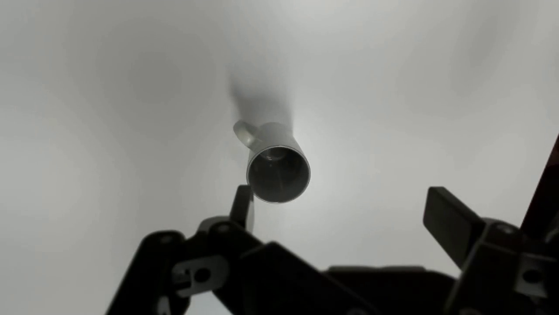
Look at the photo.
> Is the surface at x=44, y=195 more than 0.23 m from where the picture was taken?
yes
